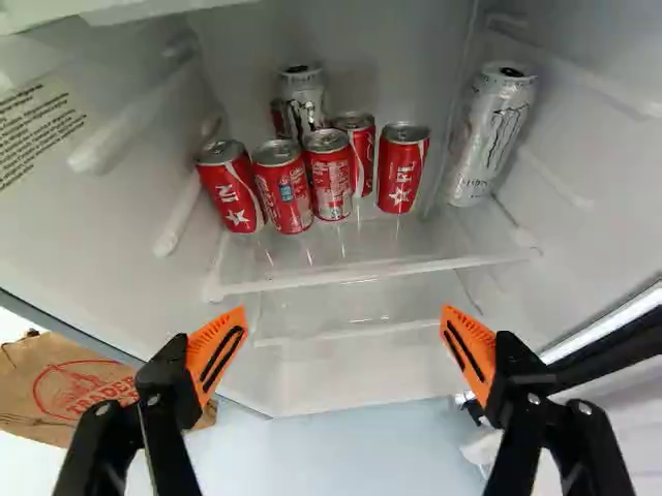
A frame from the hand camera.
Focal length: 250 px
If the robot visits the large silver can at pixel (502,90) first and then the pale can at pixel (223,165), which way does it travel between them, right or left?
(A) left (B) right
(A)
Sweeping your gaze from the left side of the picture, which of the large silver can at pixel (502,90) or the pale can at pixel (223,165) would you notice later?
(A) the large silver can (B) the pale can
(A)
Suppose the planner mirrors the frame horizontally. Which side, right or left, holds the fridge at pixel (118,250)?
(A) left (B) right
(B)
